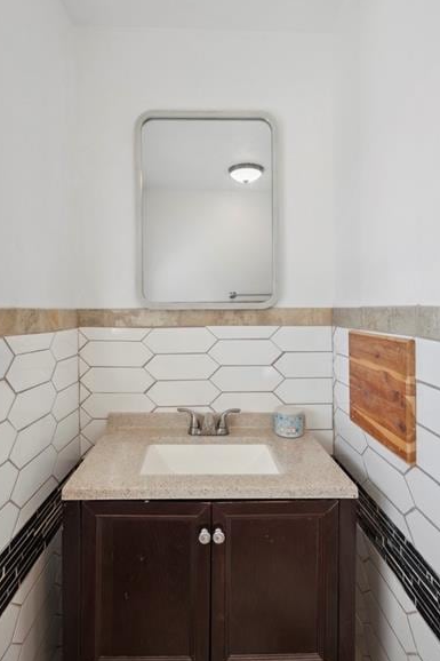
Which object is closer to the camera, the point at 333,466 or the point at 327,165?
the point at 333,466

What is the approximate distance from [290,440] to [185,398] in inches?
17.4

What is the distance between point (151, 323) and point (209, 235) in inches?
16.7

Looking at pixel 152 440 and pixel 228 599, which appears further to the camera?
pixel 152 440

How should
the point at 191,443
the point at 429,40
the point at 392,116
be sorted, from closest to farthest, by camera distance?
the point at 429,40, the point at 392,116, the point at 191,443

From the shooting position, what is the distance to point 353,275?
1.48 m

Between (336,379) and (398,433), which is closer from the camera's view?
(398,433)

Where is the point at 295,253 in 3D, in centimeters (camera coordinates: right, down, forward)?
(31, -32, 170)

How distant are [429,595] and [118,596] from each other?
79cm

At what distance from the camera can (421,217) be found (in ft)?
3.29

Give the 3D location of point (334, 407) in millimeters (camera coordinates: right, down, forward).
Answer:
(464, 311, 1697)

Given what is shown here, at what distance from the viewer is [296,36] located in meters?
1.64

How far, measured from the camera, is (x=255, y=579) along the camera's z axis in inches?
45.9

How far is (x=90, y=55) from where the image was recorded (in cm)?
162

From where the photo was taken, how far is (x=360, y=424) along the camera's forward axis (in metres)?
1.39

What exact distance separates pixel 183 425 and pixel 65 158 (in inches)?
44.2

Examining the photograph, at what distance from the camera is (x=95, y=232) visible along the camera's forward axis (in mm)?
1675

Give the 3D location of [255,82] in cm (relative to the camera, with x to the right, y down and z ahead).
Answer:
(14, -100, 165)

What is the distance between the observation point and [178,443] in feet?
5.10

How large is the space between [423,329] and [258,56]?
1328 mm

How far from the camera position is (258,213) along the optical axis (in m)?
1.67

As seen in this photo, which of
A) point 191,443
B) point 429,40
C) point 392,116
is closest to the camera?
point 429,40

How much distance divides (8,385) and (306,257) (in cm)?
118
